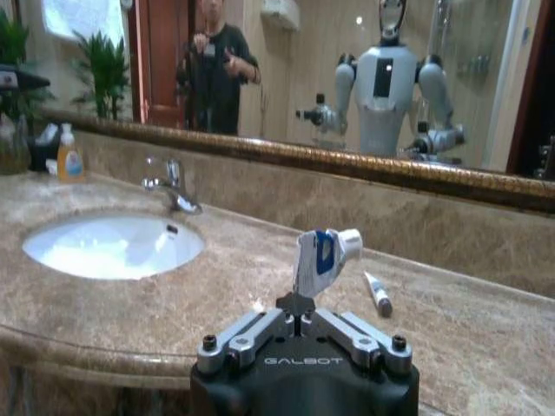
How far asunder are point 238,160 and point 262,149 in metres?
0.093

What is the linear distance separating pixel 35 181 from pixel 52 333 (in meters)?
0.870

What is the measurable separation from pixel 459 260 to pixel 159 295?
61.9 cm

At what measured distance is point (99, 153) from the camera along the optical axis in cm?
119.0

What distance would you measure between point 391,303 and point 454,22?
2.600 m

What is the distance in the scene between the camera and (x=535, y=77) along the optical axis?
127.2cm

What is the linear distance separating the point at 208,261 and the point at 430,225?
49.8 centimetres

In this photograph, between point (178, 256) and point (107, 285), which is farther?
point (178, 256)

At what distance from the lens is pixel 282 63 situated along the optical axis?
2800mm

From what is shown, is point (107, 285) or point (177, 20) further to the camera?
point (177, 20)

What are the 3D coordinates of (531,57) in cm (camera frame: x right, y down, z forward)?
(117.6, -52.2, 130.1)

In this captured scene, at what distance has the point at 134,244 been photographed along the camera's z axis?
743 millimetres

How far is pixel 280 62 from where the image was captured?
2.770m

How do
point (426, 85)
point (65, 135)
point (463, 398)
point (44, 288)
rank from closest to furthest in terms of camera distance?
point (463, 398) < point (44, 288) < point (65, 135) < point (426, 85)

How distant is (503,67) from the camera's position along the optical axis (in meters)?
1.695

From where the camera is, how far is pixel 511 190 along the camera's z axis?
554 millimetres

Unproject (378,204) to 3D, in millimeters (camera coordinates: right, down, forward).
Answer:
(244, -6, 683)

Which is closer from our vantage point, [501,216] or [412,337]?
[412,337]

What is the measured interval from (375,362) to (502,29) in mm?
2844

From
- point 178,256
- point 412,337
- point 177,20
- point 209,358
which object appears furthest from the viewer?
point 177,20

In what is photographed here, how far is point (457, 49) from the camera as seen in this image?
2.356 meters

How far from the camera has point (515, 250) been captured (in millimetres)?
565

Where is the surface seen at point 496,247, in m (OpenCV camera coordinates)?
(0.456, 0.061, 0.579)
